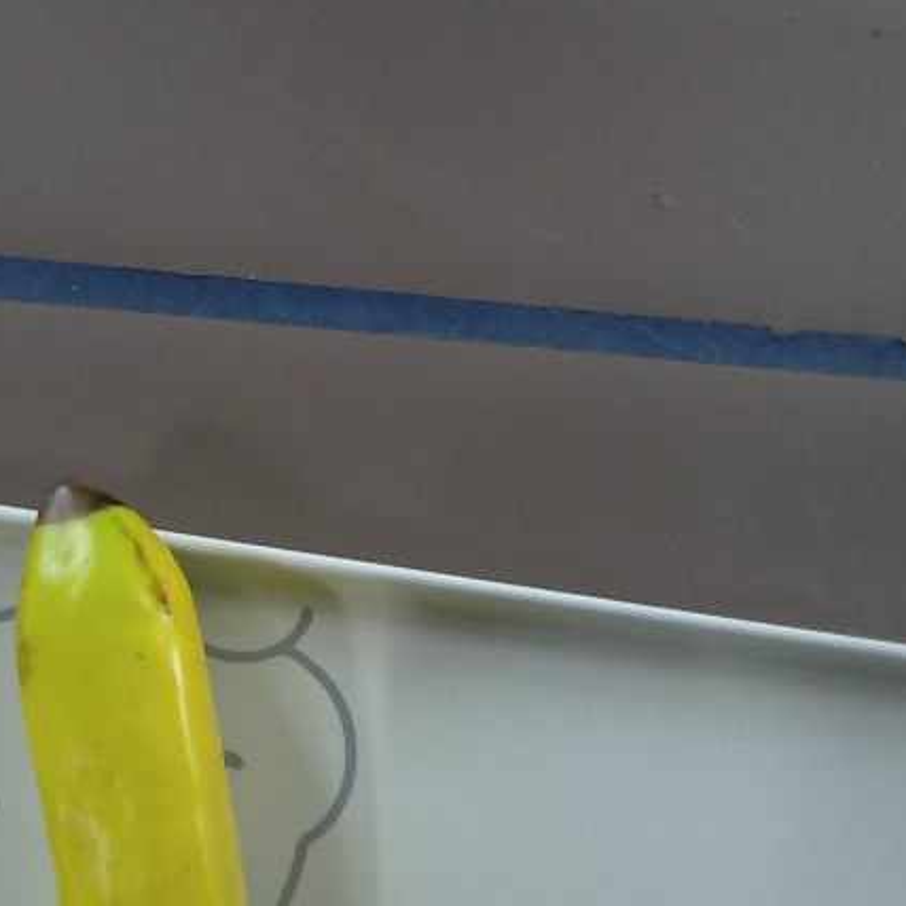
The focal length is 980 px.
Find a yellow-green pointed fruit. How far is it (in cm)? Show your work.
Location: (128, 752)
Edge pixels: (26, 718), (207, 684)
Apparent size = sqrt((207 - 26)^2 + (718 - 684)^2) = 184 px
Actual size: about 3.2 cm
Depth = focal length * actual size / apparent size = 980 * 3.2 / 184 = 17.0 cm
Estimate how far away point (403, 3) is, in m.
0.234
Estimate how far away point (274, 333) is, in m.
0.220
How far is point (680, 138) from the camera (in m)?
0.233
